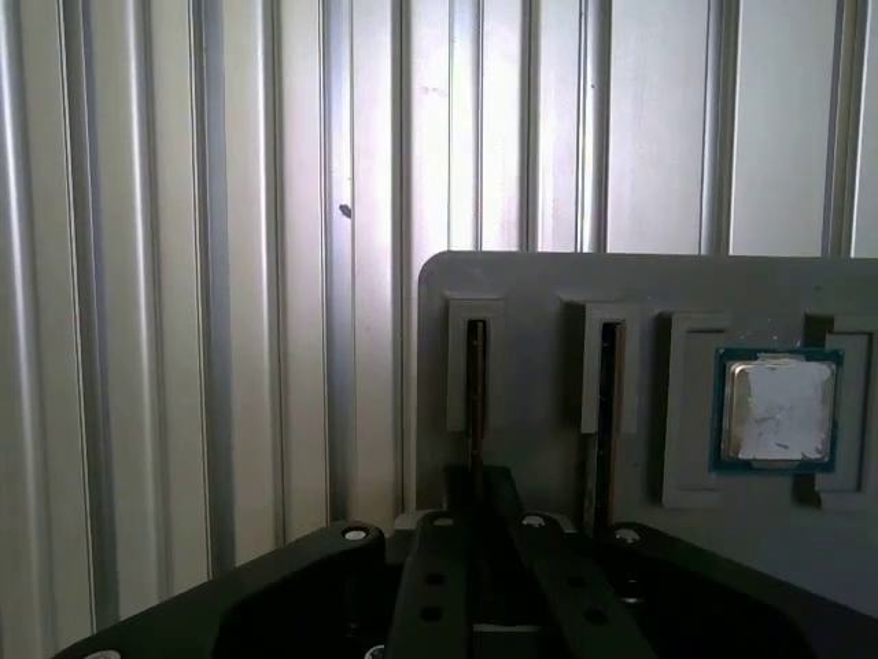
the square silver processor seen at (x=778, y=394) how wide 32 mm or so.
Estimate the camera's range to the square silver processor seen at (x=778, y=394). Estimated at 154 mm.
